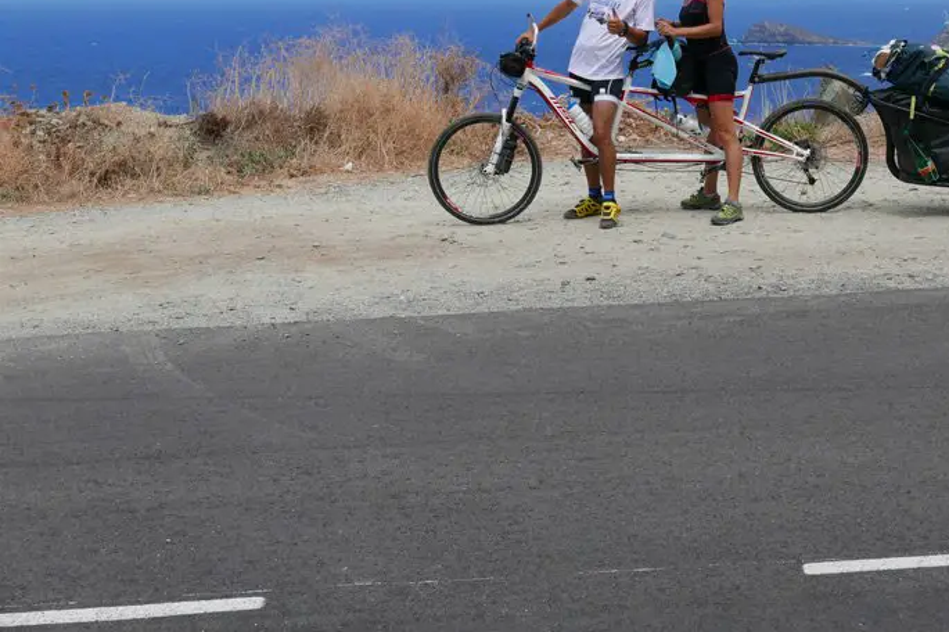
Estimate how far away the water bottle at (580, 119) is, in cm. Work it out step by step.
Edge pixels: (570, 103), (592, 136)
Actual span ≈ 28.3 cm
Apparent span = √((592 - 570)² + (136 - 103)²) = 40 px
Focal length ≈ 1440 px
Distance from the camera = focal length · actual span / apparent span = 1440 · 28.3 / 40 = 1018.8 cm
